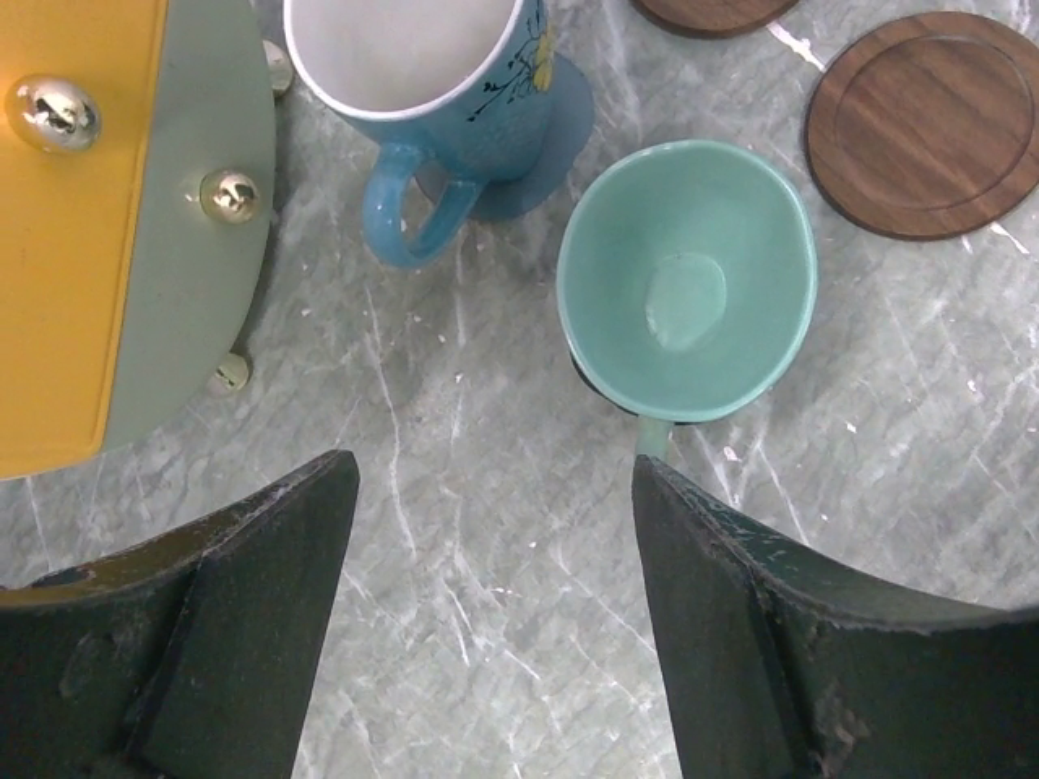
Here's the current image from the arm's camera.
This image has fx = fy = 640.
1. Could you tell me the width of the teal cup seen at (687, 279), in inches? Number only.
3.5
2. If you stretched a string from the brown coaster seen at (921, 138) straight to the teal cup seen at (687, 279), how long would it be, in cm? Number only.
10.5
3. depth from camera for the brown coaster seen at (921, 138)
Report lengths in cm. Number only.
24.9
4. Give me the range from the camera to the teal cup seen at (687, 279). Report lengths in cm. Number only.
26.9
